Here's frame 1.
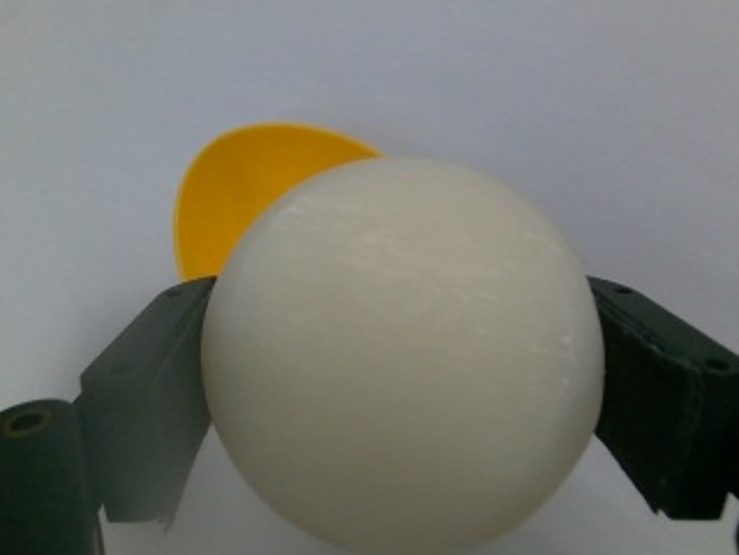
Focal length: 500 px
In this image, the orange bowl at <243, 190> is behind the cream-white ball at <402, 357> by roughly 9.4 centimeters.
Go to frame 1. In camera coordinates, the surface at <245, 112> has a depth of 22.5 centimeters.
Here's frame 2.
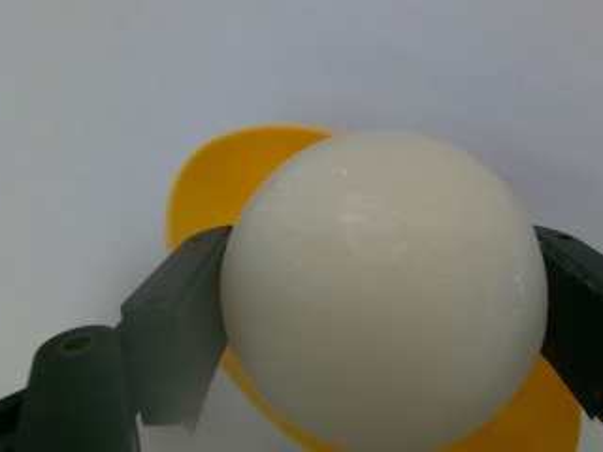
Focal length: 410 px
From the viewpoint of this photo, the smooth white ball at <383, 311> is 6.9 centimeters away.
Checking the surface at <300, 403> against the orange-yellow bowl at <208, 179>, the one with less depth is the surface at <300, 403>.
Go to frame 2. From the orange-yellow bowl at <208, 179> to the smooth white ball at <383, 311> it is 8.4 centimeters.
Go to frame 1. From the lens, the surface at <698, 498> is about 7.1 centimeters away.
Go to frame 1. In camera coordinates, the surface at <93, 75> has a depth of 23.9 centimeters.
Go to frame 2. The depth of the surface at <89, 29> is 23.0 centimeters.
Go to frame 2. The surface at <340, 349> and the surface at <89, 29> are 23.7 centimeters apart.
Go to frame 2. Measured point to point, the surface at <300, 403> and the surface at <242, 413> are 9.5 centimeters apart.
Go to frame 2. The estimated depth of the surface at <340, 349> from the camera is 7.1 centimeters.
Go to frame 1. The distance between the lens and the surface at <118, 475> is 6.5 centimeters.
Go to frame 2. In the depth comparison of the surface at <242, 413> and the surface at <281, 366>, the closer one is the surface at <281, 366>.
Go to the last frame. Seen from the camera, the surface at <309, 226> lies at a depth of 7.3 centimeters.
